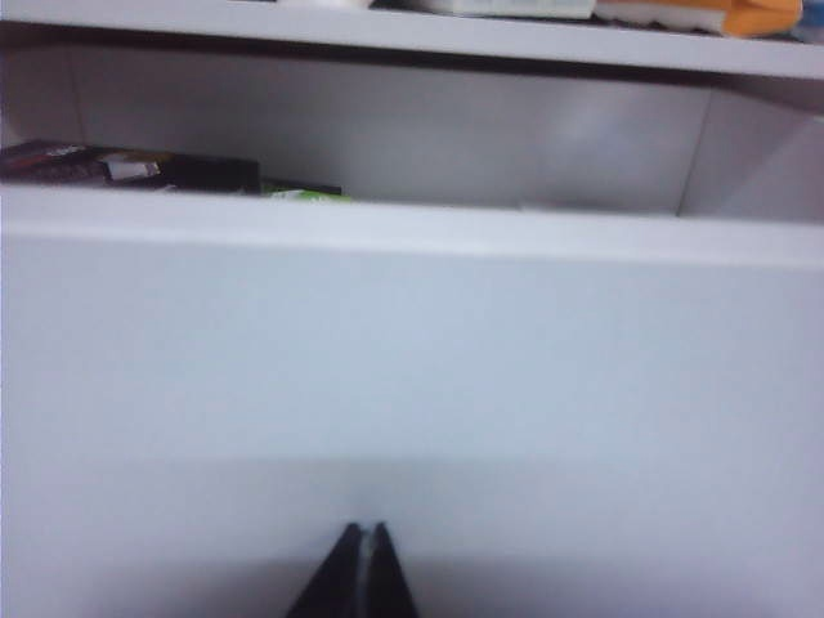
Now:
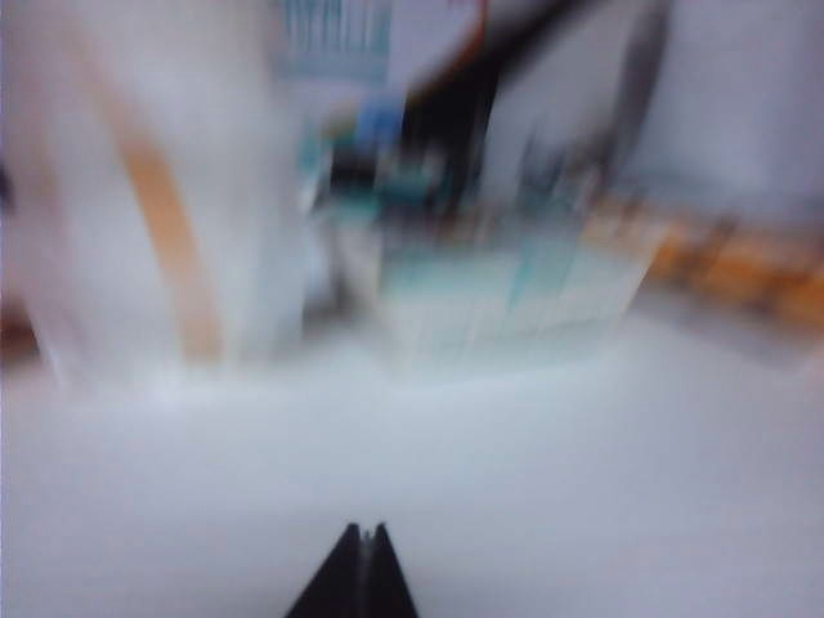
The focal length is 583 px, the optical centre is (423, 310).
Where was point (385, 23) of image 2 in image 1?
out of view
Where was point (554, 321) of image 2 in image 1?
out of view
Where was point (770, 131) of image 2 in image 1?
out of view
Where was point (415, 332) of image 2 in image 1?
out of view
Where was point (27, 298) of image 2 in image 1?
out of view
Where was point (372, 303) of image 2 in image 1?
out of view
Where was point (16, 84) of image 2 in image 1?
out of view
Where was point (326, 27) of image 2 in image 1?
out of view
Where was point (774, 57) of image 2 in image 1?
out of view
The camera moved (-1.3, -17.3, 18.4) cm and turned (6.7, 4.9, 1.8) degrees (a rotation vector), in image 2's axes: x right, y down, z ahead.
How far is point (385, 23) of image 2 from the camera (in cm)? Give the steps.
Same point in image 1: out of view, so can't triangulate
Depth ≈ 53.0 cm
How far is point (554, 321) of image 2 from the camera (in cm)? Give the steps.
Same point in image 1: out of view, so can't triangulate
Depth ≈ 23.2 cm
